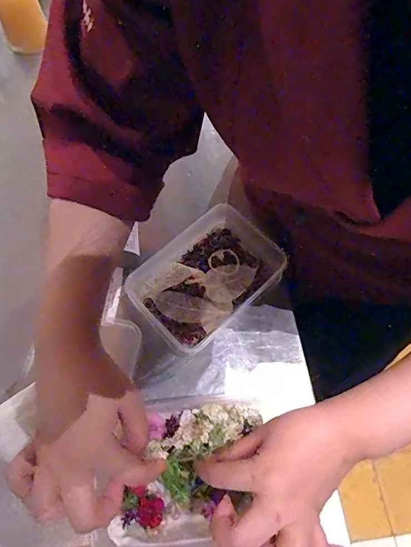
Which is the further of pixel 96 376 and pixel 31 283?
pixel 31 283

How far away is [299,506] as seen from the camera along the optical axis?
0.276 meters

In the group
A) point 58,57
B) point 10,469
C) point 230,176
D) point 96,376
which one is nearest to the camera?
point 10,469

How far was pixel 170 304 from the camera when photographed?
1.539 ft

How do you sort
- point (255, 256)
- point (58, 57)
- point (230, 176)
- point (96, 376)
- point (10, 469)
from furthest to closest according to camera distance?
point (230, 176), point (255, 256), point (96, 376), point (58, 57), point (10, 469)

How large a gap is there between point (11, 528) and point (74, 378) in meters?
0.151

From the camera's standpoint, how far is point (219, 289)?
18.01 inches

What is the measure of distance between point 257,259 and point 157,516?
298 millimetres

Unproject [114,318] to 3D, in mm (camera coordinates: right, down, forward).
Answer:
(-111, 55, 471)

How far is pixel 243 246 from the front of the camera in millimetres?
500

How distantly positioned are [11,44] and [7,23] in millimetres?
32

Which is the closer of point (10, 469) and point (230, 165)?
point (10, 469)

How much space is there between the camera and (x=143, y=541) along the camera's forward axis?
1.113 feet

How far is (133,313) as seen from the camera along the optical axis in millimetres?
472

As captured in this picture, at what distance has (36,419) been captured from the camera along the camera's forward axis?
0.411 m

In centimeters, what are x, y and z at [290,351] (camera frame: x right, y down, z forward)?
(10.4, 9.6, 47.1)

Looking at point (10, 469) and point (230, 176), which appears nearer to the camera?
point (10, 469)

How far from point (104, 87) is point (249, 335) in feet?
1.029

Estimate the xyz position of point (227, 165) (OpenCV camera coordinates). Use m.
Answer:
(0.033, -0.162, 0.578)

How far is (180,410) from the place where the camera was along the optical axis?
0.382 m

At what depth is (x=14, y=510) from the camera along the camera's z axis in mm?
384

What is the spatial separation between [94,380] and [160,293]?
12.6 cm

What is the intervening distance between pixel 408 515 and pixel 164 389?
108.6 centimetres
